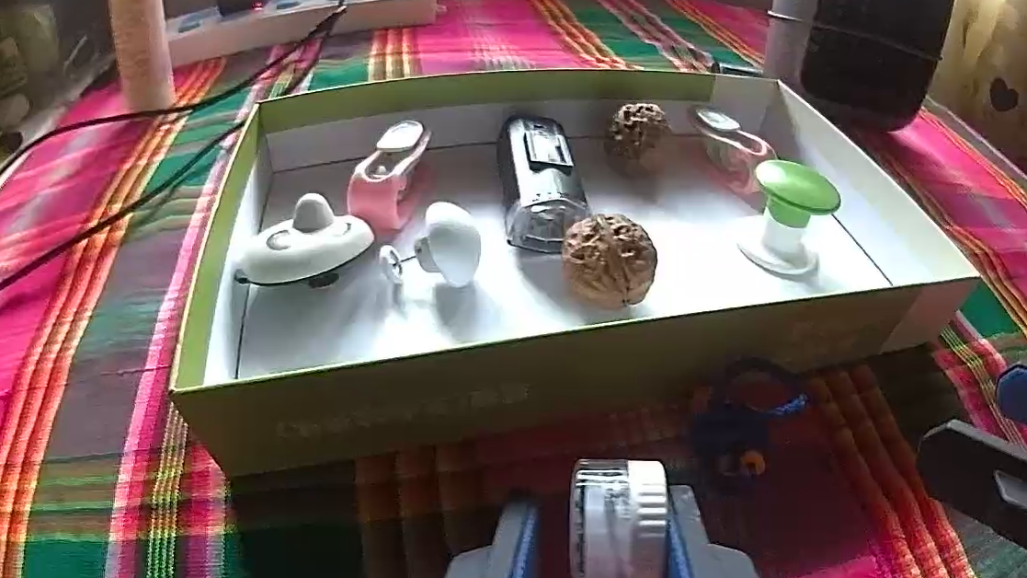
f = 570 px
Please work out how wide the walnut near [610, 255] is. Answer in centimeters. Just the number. 2.7
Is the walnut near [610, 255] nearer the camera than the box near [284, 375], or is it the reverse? box
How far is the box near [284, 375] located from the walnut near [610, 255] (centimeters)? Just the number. 9.4
